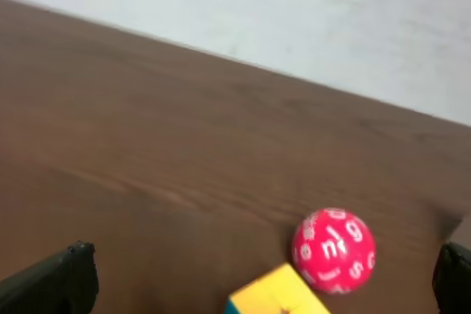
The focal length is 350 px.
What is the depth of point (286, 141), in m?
0.45
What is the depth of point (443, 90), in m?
0.61
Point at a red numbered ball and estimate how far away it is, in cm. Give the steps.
Pixel: (334, 246)
Opposite edges: (334, 209), (334, 292)
Size in the image = 292 - 209 = 83 px
Actual size ~ 6.0 cm
Distance from the camera = focal length * actual size / size in the image = 350 * 6.0 / 83 = 25.3 cm
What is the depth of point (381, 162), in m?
0.46
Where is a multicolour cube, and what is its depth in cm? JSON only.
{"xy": [275, 305], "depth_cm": 20.8}
